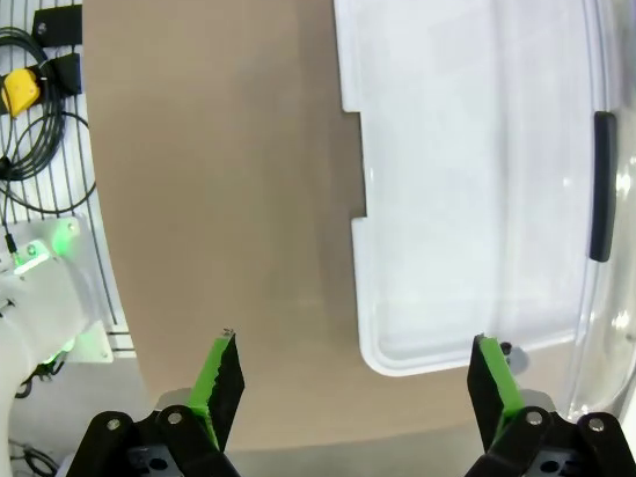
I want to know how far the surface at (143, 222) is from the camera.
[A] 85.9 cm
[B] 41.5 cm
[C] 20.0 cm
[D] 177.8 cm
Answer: [B]
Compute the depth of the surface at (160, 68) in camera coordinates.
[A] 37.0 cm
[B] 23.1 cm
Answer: [A]
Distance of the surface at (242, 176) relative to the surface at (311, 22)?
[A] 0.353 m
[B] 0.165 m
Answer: [B]
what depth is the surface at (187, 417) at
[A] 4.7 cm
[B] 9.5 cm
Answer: [B]
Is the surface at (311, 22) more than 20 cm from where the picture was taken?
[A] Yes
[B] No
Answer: [A]
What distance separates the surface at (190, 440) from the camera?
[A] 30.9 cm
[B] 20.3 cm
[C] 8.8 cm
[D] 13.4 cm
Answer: [C]
